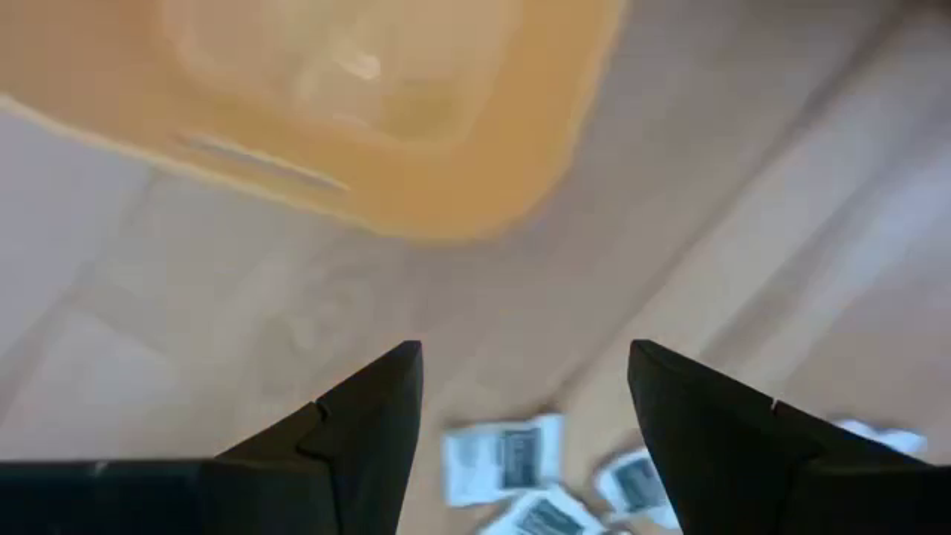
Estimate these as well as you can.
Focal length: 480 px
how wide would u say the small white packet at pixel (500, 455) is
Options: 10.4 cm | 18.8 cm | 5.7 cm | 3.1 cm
5.7 cm
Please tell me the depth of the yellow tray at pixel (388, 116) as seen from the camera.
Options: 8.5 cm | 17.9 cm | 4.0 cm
17.9 cm
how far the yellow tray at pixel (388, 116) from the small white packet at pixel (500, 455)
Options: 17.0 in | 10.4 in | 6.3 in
6.3 in
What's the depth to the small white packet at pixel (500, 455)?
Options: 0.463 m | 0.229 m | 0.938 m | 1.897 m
0.229 m
